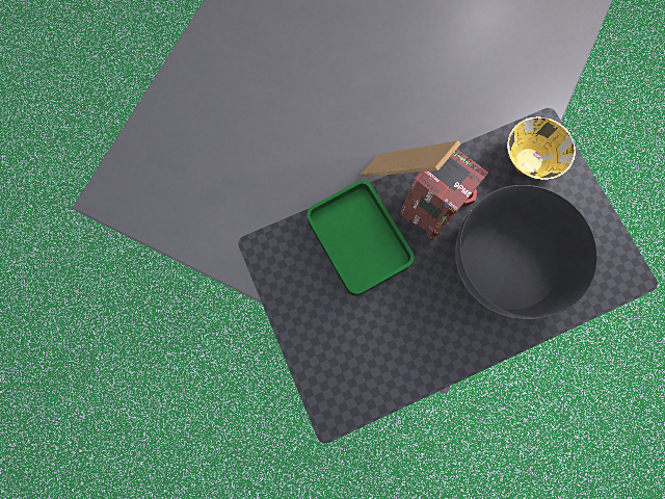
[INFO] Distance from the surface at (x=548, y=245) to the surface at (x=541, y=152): 141 mm
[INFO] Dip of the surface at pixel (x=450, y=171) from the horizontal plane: 0 deg
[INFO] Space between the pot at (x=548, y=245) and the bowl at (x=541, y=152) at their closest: 26 mm
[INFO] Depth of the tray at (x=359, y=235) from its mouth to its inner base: 19 mm
